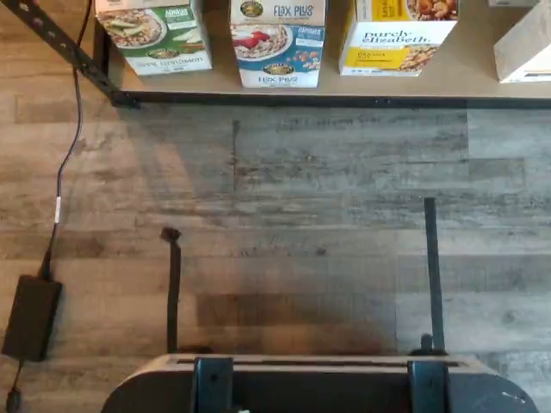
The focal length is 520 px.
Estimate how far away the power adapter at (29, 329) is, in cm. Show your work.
True size ≈ 14.2 cm
Edges: (22, 360), (41, 279)
Size in the image = √((41 − 22)² + (360 − 279)²) = 83 px
Distance = focal length × true size / size in the image = 520 × 14.2 / 83 = 89.0 cm
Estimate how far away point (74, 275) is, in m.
0.935
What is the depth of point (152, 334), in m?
0.920
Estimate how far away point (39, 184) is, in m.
0.951
